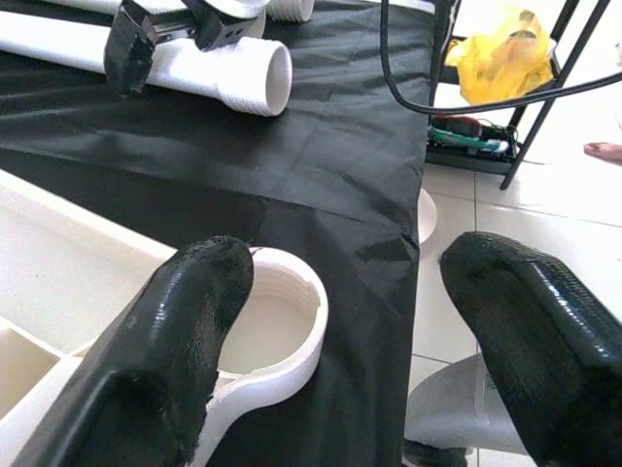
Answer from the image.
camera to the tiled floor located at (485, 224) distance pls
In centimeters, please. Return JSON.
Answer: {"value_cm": 95.4}
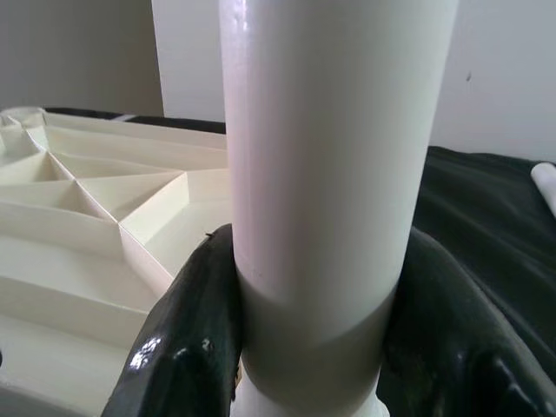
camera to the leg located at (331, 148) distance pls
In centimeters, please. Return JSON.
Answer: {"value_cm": 5.3}
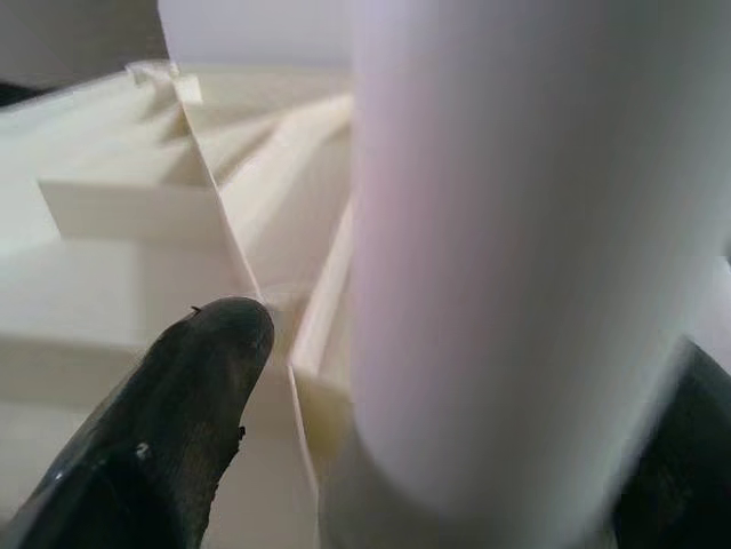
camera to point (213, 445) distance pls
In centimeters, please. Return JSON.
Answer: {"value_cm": 7.1}
